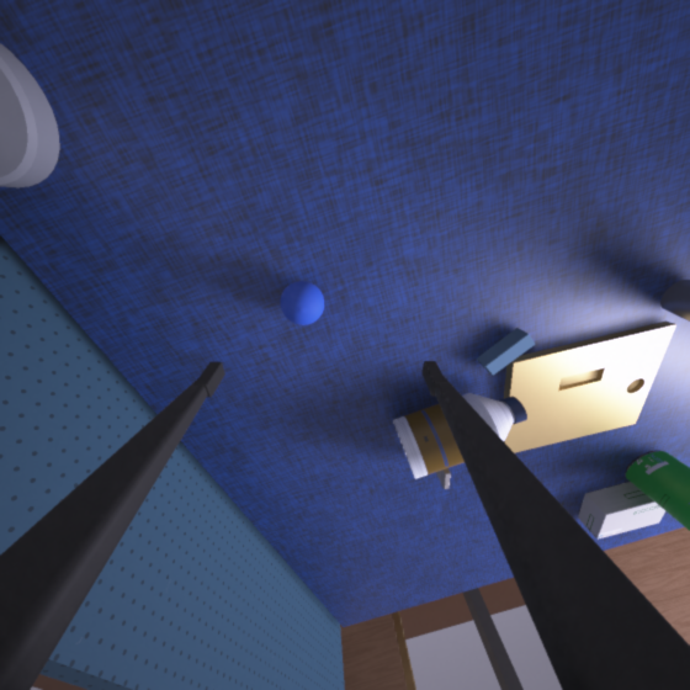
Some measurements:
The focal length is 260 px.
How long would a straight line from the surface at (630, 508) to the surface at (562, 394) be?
around 30.2 cm
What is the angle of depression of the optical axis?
around 63°
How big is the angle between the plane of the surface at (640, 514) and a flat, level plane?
around 0°
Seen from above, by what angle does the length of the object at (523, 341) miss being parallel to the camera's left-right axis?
around 43°
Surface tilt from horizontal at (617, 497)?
around 90°
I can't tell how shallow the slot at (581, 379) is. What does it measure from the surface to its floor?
around 0.7 cm
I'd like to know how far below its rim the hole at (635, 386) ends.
around 0.6 cm
